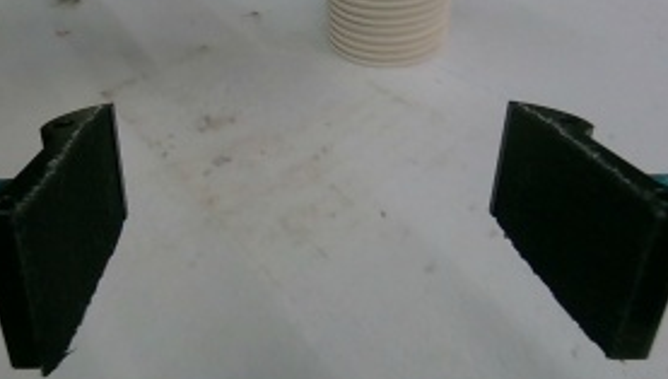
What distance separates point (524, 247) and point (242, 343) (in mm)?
112

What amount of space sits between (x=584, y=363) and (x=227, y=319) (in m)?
0.121

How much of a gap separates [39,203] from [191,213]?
15.6cm

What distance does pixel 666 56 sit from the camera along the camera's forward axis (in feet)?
0.992

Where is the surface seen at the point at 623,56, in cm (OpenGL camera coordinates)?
(15.6, 7.3, -30.4)

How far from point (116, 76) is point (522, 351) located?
257mm

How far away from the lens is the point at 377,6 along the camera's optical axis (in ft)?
0.911

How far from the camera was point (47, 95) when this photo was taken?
0.291 m

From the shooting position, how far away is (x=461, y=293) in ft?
0.664

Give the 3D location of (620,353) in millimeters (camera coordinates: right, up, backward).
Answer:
(44, -25, -88)

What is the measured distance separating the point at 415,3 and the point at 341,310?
0.558 ft

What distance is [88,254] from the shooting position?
91mm

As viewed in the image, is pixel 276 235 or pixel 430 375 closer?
pixel 430 375

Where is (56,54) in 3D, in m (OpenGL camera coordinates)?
(-0.182, 0.089, -0.320)

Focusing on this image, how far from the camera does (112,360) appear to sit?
181 millimetres

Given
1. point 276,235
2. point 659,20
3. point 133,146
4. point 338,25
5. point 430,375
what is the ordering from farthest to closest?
point 659,20
point 338,25
point 133,146
point 276,235
point 430,375

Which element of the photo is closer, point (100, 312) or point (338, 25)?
point (100, 312)

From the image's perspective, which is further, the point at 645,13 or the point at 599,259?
the point at 645,13

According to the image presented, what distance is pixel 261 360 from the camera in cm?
18.3

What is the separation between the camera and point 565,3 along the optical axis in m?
0.345

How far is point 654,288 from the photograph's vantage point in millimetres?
82

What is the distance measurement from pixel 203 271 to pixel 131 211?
0.166ft

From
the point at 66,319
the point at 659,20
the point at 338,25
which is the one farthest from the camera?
the point at 659,20
